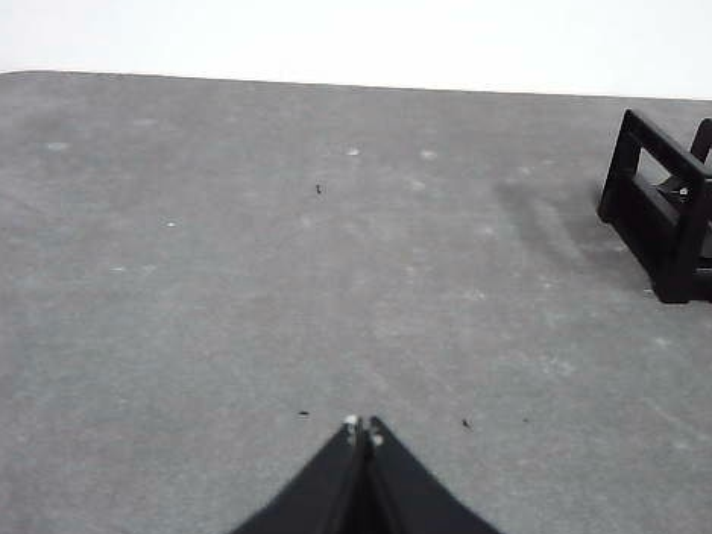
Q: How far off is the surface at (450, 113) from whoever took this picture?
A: 68.7 cm
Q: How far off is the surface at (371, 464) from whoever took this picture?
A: 10.8 cm
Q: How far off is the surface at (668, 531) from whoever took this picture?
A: 26.0 cm
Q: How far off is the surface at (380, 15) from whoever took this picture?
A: 71.8 cm
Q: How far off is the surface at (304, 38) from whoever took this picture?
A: 72.4 cm
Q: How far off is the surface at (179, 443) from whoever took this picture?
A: 28.5 cm
